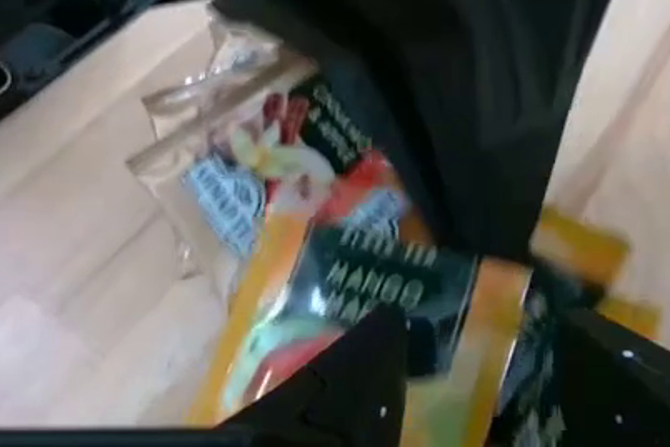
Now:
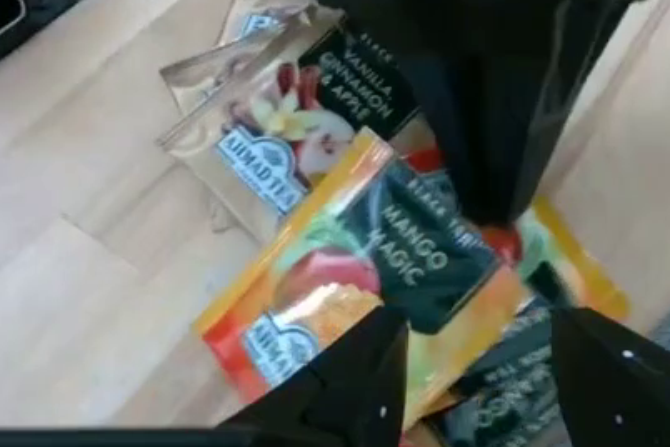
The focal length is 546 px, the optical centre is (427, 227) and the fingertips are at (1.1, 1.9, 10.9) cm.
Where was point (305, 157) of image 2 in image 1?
[278, 199]
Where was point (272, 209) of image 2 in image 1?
[232, 254]
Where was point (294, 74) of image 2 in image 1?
[281, 105]
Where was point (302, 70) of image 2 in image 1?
[290, 102]
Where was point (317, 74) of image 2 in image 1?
[305, 106]
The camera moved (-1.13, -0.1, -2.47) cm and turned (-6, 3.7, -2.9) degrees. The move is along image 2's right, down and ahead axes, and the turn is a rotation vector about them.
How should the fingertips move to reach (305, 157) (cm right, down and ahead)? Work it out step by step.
Same point in image 1: (278, 199)
Lens distortion: small
With the camera's turn undone = (278, 199) rotated by (6, -3.7, 2.9) degrees = (240, 131)
Shift in x = 240 - 305 = -65 px
Pixels from centre = 240 - 427 = -187 px
Depth = (focal length × move right - pixels from centre × move ahead) / shift = (546 × (-1.13) - (-187) × (-2.47)) / (-65) = (-616.98 - 461.89) / (-65) = -1078.87 / (-65) = 16.6 cm
Right of the camera = (x - centre x) × depth / focal length = (305 - 427) × 16.6 / 546 = -3.7 cm
Down from the camera = (y - centre y) × depth / focal length = (157 - 227) × 16.6 / 546 = -2.1 cm
From the fingertips = (right, down, depth) - fingertips = (-3.7, -2.1, 16.6) - (1.1, 1.9, 10.9) = (-4.8, -4.0, 5.7) cm
Is that point where the fingertips would close? no
